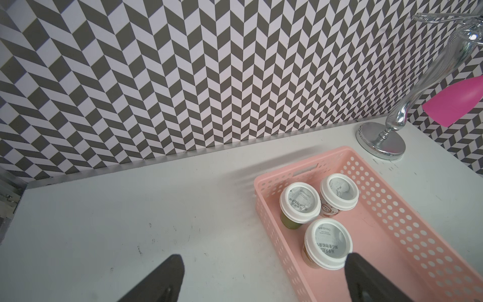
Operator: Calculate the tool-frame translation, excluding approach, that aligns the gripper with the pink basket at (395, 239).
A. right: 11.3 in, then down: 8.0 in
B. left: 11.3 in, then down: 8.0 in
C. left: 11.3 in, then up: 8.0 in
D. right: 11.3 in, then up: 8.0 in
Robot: A
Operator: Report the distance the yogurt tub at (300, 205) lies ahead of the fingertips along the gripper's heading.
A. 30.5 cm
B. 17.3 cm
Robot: B
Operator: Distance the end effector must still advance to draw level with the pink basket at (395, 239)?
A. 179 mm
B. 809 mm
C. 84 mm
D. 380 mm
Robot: A
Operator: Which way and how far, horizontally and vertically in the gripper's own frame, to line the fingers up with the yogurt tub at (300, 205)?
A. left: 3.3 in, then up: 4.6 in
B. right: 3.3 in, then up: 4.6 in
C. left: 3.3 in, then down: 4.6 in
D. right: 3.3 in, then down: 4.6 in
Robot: D
